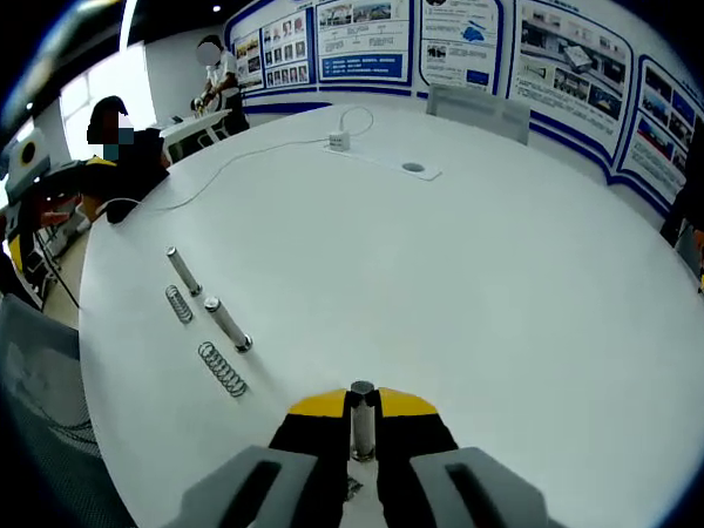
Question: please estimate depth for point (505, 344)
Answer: 17.0 centimetres

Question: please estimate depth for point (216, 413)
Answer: 13.9 centimetres

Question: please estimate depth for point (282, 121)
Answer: 80.3 centimetres

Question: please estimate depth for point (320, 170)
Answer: 41.1 centimetres

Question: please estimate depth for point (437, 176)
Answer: 38.9 centimetres

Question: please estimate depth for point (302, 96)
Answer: 265.7 centimetres

